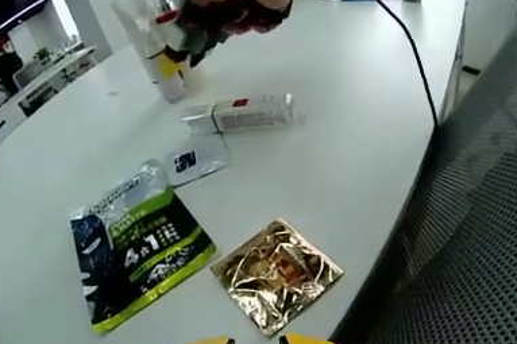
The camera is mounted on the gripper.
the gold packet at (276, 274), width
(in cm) around 6.0 cm
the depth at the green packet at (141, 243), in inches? around 8.6 in
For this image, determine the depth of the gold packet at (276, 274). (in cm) around 17.7 cm
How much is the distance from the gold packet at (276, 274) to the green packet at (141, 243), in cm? around 11.4 cm
